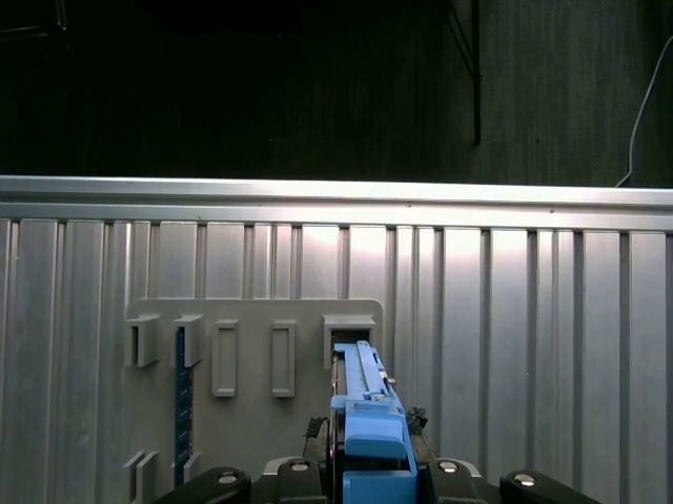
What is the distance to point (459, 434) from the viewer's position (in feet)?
1.12

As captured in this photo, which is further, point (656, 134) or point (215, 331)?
point (656, 134)

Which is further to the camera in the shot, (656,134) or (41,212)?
(656,134)

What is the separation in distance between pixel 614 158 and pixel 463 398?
1062 mm

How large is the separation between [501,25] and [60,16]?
3.894ft

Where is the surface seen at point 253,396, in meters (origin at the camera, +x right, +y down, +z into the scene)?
(-0.065, 0.111, 0.328)

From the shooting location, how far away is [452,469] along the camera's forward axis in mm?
109

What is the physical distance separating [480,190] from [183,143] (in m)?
0.96

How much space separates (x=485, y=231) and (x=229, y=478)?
29.9cm

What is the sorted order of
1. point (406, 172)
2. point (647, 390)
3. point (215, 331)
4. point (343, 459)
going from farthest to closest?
point (406, 172)
point (647, 390)
point (215, 331)
point (343, 459)

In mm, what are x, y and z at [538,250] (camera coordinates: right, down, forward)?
(169, -5, 346)

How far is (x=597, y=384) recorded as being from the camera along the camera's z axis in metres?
0.34

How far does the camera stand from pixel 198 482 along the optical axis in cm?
10.0

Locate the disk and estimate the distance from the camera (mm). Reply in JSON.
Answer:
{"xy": [358, 378], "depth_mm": 180}

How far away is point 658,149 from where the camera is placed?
3.623 feet

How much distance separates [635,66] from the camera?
1112 millimetres

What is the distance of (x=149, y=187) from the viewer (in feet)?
1.12

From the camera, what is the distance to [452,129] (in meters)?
1.10
